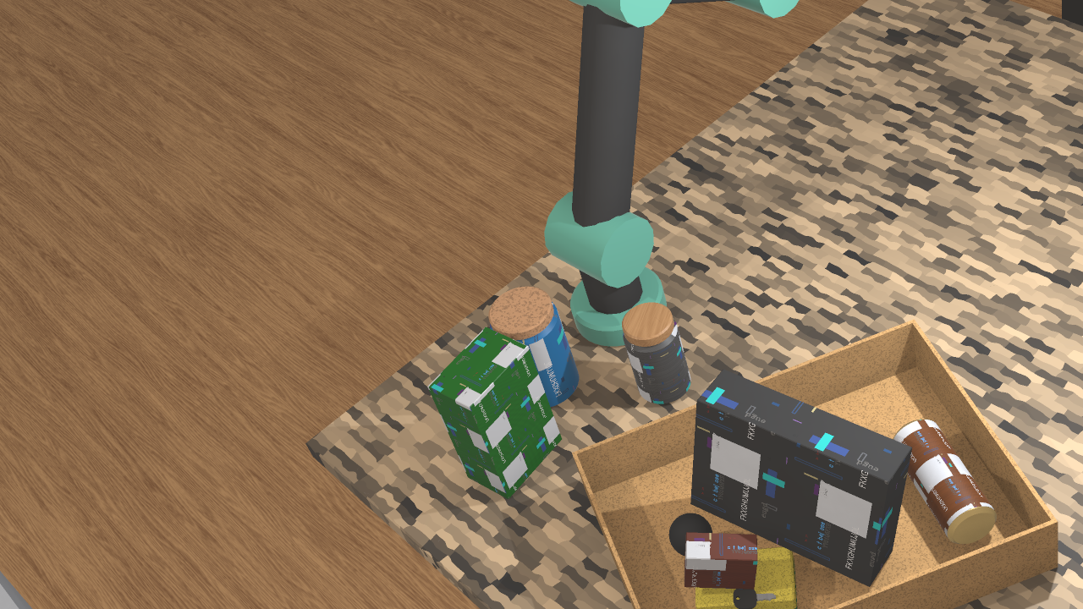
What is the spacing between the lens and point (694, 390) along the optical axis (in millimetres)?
1748

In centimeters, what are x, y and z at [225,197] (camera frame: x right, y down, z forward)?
(-71.9, -24.4, 343.7)

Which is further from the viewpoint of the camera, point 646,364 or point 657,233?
point 657,233

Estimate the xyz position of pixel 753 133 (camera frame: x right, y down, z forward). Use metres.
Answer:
(0.287, -0.232, 2.042)

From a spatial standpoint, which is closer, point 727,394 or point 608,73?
point 727,394

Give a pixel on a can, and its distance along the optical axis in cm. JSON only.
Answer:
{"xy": [946, 483], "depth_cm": 150.9}

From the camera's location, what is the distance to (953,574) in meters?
1.43

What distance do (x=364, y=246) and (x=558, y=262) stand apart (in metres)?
1.30

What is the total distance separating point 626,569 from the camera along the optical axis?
5.227ft

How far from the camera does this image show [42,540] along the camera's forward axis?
2.83 meters

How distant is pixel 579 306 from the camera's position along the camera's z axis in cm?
183.9

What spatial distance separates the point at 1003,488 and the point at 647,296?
486mm

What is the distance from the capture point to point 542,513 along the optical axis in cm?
167.6

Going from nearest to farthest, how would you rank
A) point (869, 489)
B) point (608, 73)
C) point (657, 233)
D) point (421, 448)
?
1. point (869, 489)
2. point (608, 73)
3. point (421, 448)
4. point (657, 233)

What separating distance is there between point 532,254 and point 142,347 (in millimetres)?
839

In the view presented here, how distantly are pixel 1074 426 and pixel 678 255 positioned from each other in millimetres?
539

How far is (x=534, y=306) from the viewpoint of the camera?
171.2 centimetres

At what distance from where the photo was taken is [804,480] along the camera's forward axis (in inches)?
57.39
